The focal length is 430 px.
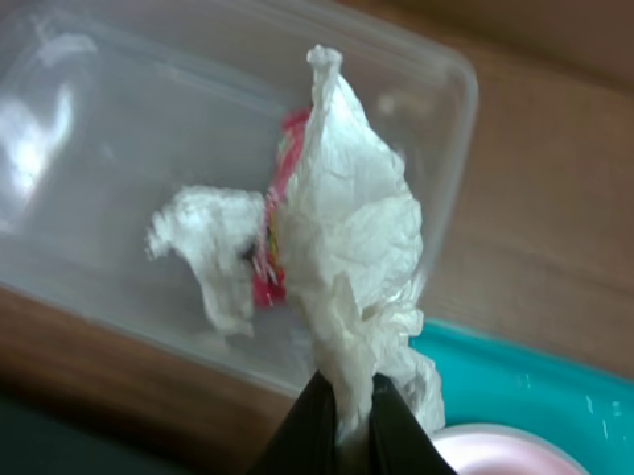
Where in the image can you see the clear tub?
[48,145]

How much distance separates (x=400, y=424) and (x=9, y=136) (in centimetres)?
35.9

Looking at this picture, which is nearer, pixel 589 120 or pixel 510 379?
pixel 510 379

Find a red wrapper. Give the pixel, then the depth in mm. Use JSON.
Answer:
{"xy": [268, 280], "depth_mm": 264}

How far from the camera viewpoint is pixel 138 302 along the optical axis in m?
0.29

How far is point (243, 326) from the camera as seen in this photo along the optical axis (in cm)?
27.4

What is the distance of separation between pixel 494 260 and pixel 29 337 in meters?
0.32

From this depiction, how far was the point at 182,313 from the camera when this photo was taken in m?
0.29

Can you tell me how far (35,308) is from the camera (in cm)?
29.6

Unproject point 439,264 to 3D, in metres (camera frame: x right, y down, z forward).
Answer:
(0.089, 0.020, 0.304)

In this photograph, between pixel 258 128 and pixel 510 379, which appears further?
pixel 258 128

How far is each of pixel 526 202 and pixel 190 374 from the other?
27.0cm

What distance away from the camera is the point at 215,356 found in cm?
28.6

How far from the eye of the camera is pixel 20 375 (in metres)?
0.29

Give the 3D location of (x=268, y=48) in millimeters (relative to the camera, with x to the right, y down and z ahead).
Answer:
(-37, -147, 337)

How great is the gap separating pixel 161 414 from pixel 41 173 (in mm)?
189

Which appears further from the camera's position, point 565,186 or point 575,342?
point 565,186

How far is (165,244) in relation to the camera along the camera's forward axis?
28.5 cm

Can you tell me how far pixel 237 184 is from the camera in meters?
0.32
